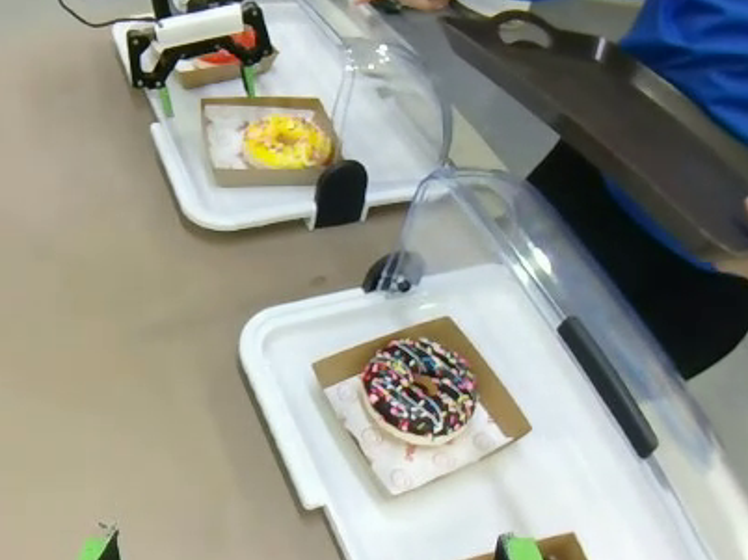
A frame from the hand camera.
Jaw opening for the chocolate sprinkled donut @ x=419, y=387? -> About 9.1 centimetres
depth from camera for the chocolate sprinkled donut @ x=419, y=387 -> About 52.6 centimetres
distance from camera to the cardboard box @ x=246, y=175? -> About 67.9 centimetres
